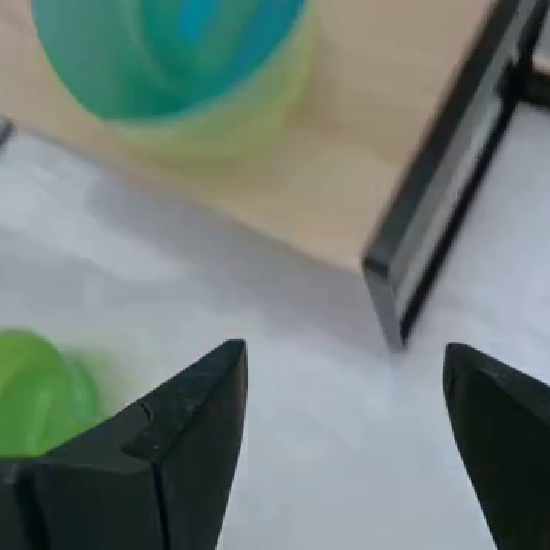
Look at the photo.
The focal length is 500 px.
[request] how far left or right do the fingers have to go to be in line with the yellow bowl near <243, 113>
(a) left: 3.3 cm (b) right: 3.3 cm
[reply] a
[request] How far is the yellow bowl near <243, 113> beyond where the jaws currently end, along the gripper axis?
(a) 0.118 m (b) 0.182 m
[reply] a
